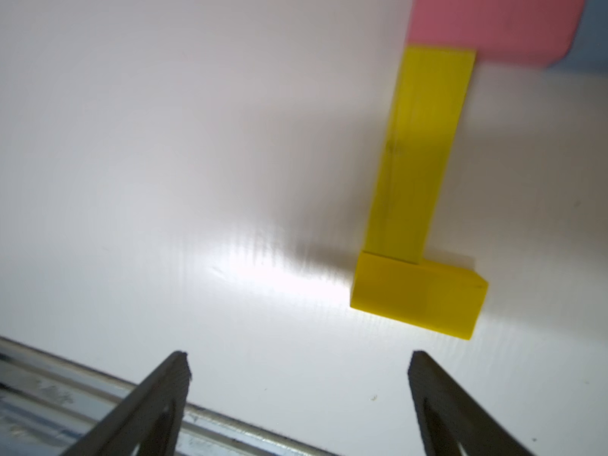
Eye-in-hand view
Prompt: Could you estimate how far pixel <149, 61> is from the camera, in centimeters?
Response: Maybe 13.7 centimeters.

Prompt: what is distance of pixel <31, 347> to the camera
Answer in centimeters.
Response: I'd estimate 19.5 centimeters.

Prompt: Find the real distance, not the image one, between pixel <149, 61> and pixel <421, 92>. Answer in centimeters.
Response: approx 14.2 centimeters

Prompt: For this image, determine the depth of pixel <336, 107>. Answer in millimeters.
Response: Pixel <336, 107> sits about 128 millimeters away.

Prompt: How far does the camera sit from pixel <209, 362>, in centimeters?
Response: 16.8 centimeters from the camera.

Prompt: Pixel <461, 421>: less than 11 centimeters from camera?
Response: yes

